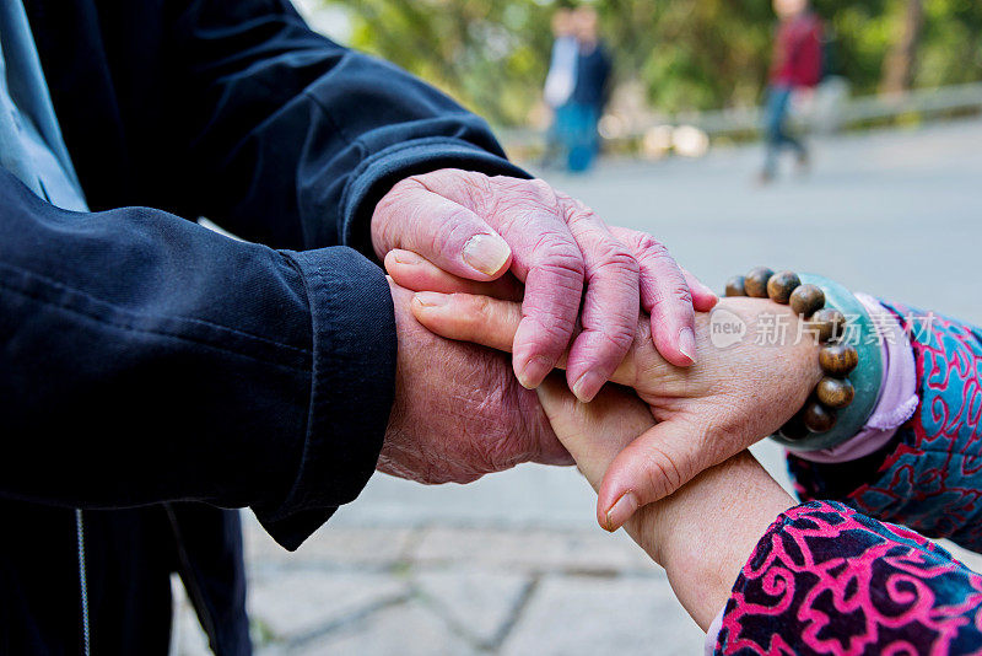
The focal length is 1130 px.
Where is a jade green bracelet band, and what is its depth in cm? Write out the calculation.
Location: (856, 377)
Edge pixels: (838, 444), (854, 296)
Span in the image = √((854 - 838)² + (444 - 296)²) = 149 px
Real span ≈ 6.8 cm
Distance from the camera = focal length · real span / span in the image = 1130 · 6.8 / 149 = 51.6 cm
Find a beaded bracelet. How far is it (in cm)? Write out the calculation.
Location: (834, 355)
Edge pixels: (792, 272), (851, 436)
Span in the image = √((851 - 792)² + (436 - 272)²) = 174 px
Real span ≈ 8.0 cm
Distance from the camera = focal length · real span / span in the image = 1130 · 8.0 / 174 = 52.0 cm
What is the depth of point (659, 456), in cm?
48.2
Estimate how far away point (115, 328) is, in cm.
39.3
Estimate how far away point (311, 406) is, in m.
0.424
